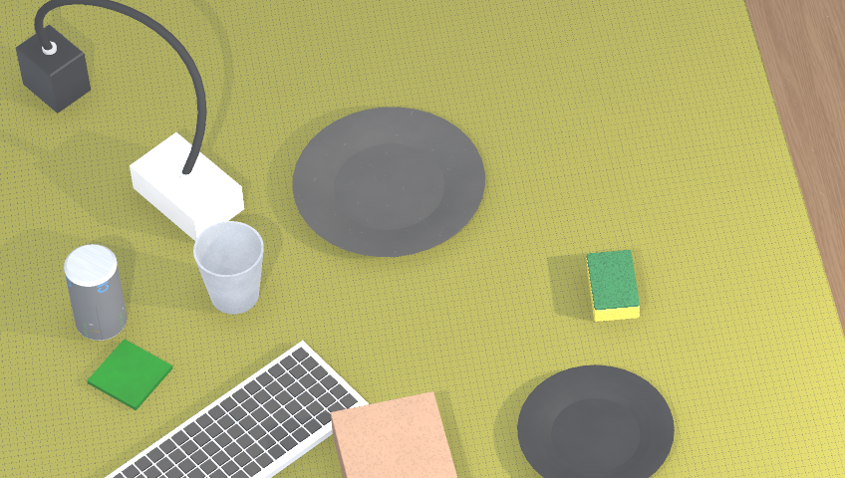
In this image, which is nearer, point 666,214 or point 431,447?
point 431,447

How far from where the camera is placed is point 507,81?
420.6 centimetres

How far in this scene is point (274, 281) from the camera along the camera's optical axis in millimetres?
4012

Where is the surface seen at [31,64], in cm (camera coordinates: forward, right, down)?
(416.2, -52.0, -23.3)

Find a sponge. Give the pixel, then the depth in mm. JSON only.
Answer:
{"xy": [613, 285], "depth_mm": 3950}

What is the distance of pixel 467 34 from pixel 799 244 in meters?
0.564

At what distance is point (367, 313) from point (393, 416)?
0.209 m

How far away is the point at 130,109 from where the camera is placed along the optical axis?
13.776ft

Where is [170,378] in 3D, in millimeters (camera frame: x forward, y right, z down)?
(3923, -315, 175)

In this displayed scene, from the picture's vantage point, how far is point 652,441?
3.827 meters

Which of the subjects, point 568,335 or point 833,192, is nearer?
point 568,335

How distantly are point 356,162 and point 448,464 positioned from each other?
20.89 inches

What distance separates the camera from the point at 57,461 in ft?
12.638

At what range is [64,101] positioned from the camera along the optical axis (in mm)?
4190

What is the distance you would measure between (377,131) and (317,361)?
0.383 m

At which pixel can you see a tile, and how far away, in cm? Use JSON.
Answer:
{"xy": [130, 374], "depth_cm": 392.0}

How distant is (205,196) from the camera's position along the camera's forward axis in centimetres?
403.6

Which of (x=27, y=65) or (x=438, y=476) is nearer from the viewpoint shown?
(x=438, y=476)

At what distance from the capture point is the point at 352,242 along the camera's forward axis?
4029 mm
